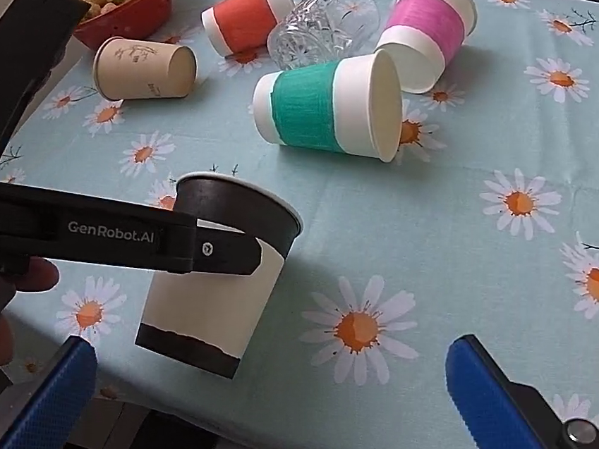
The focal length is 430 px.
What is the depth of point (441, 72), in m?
0.303
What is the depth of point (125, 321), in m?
0.277
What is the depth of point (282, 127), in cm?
29.3
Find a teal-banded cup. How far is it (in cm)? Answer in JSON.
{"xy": [345, 105], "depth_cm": 25.7}
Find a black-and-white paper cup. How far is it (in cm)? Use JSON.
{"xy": [200, 318], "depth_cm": 19.6}
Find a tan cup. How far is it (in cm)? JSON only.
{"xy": [125, 67], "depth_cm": 38.5}
